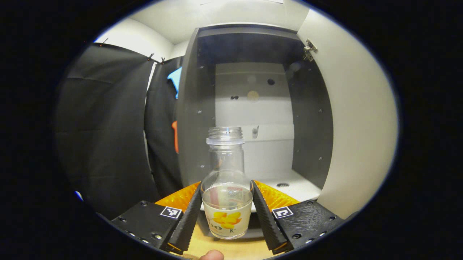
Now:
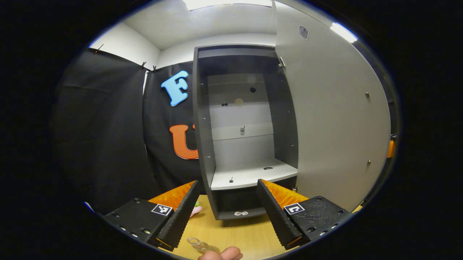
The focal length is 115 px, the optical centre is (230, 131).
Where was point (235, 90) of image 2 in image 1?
[249, 81]
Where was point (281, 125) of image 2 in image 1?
[306, 128]
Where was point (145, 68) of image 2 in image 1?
[153, 60]
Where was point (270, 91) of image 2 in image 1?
[292, 85]
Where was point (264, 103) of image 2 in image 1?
[284, 99]
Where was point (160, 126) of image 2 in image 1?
[162, 121]
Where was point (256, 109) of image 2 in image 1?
[274, 106]
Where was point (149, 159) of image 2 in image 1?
[149, 156]
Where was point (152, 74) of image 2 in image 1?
[160, 66]
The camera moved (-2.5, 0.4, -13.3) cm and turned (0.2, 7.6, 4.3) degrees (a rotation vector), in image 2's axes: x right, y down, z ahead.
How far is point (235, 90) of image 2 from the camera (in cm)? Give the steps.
Match in image 1: (249, 81)
Lens distortion: too large to triangulate
Depth ≈ 60.1 cm
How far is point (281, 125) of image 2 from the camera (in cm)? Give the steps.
Match in image 1: (306, 128)
Lens distortion: too large to triangulate
Depth ≈ 50.0 cm
